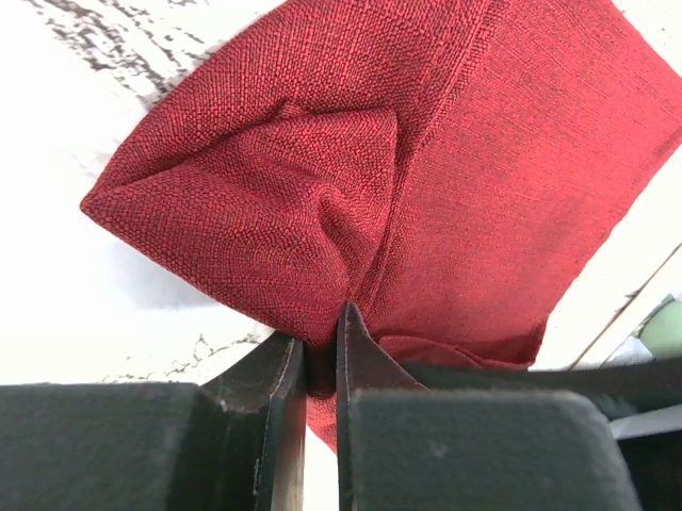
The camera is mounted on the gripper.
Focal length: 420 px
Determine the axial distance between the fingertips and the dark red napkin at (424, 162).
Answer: 4 centimeters
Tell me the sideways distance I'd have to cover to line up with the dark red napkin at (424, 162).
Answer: right: 4 centimeters
